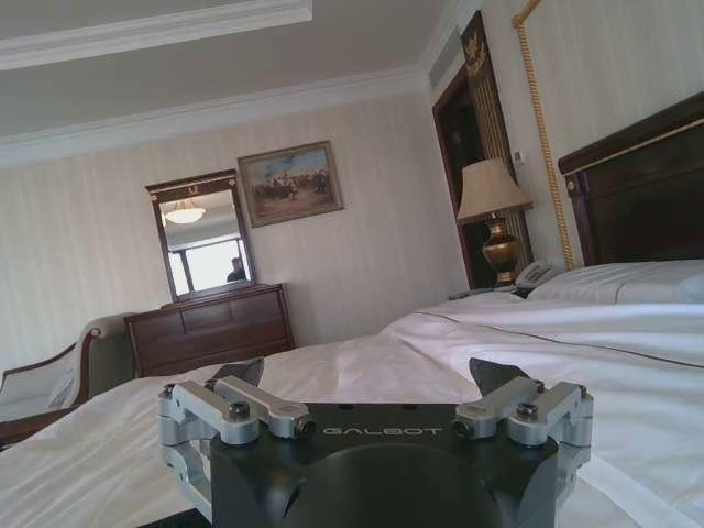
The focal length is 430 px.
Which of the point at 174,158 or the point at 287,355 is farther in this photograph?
the point at 174,158

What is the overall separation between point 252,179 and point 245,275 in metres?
0.798

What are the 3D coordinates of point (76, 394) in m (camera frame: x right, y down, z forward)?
(-1.748, 0.820, 2.758)

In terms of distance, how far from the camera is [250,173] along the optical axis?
11.765 feet

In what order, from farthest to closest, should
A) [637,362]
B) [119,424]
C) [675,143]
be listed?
[675,143], [119,424], [637,362]

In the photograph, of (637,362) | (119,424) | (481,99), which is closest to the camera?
(637,362)

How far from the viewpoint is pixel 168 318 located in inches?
120.79

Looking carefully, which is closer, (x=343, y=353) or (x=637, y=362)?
(x=637, y=362)

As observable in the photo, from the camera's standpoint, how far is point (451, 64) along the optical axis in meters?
3.154

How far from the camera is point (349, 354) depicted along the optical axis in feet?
4.286

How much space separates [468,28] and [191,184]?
2.316 metres

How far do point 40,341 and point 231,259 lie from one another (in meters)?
1.650

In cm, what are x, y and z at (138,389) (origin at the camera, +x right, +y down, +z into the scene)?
(-73.2, 42.9, 149.9)

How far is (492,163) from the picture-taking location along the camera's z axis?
2402 millimetres

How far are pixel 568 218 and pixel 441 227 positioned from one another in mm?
1629

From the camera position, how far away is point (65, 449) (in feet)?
3.215

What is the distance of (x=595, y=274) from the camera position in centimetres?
156.1

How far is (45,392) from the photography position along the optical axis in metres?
3.273

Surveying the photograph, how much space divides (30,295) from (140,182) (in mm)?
1252

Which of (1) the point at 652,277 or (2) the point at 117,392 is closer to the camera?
(1) the point at 652,277

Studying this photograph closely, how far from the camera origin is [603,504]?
422 millimetres

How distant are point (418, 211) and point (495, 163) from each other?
133.7 cm

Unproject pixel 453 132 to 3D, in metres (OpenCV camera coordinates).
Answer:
(0.878, -1.116, 3.565)
